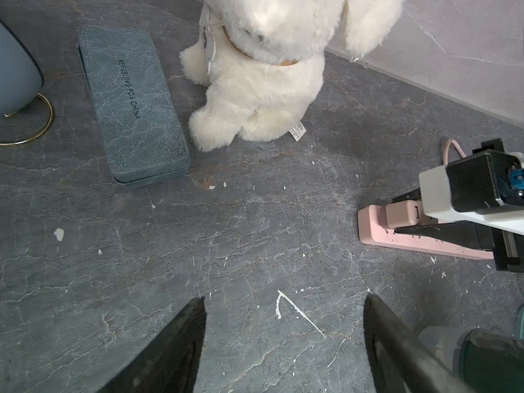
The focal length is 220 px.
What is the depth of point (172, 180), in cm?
23.5
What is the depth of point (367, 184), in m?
0.331
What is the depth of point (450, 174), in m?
0.155
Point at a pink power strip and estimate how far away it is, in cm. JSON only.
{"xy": [374, 233], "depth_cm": 27.2}
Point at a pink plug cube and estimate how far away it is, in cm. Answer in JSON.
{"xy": [402, 214], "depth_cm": 25.1}
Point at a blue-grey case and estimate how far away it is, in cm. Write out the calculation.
Position in the image: (132, 105)
Edges: (113, 27), (153, 177)
Size in the image = sqrt((153 - 113)**2 + (177 - 27)**2) = 155 px
Actual size ~ 15.9 cm
Distance from the camera = focal length * actual size / size in the image = 220 * 15.9 / 155 = 22.6 cm
